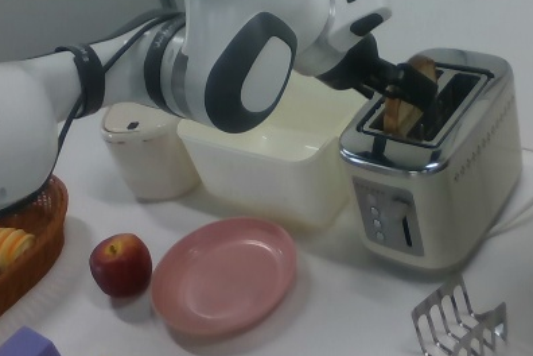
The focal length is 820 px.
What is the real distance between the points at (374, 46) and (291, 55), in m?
0.15
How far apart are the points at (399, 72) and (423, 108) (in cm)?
8.2
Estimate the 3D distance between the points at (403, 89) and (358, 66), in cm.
5.5
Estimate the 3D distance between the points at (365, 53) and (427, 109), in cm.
12.6
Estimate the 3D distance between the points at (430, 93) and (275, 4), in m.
0.24
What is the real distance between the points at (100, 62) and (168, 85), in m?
0.07
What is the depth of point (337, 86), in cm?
86.5
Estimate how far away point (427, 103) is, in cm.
88.0
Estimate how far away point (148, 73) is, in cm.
76.0
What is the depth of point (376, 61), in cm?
86.1
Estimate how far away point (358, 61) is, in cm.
84.2
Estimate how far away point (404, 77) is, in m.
0.85
